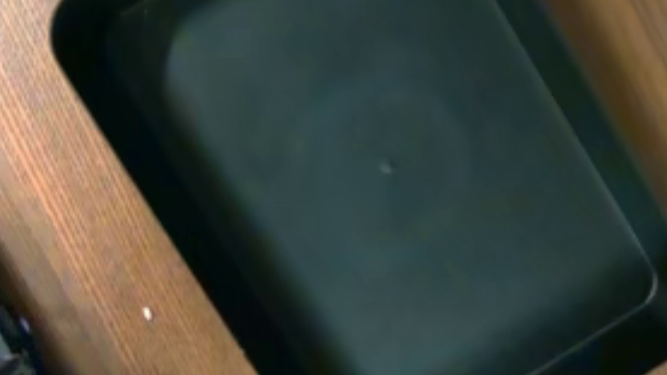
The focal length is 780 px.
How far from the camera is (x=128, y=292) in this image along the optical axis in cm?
38.8

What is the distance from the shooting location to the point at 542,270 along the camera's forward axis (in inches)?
14.67

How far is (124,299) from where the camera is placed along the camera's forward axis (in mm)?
389

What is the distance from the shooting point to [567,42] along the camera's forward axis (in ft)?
1.175

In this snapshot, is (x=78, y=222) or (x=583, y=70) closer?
(x=583, y=70)

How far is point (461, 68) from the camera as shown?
1.188 feet

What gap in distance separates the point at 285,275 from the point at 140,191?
7.8 cm

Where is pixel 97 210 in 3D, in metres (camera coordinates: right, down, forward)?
(-0.108, 0.010, 0.384)

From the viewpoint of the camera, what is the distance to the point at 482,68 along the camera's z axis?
1.185ft

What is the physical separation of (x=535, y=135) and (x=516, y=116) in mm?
13

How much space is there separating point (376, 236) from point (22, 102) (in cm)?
17.6

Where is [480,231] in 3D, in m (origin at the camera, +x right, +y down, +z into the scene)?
(0.071, 0.021, 0.372)

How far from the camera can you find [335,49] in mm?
365

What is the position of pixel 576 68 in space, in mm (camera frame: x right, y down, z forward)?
(108, -53, 334)

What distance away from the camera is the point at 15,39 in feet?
1.236

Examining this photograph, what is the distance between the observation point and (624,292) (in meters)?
0.372

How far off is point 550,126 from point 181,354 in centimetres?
20.6

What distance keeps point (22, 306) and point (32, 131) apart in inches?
3.27

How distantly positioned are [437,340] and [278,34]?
0.538 feet
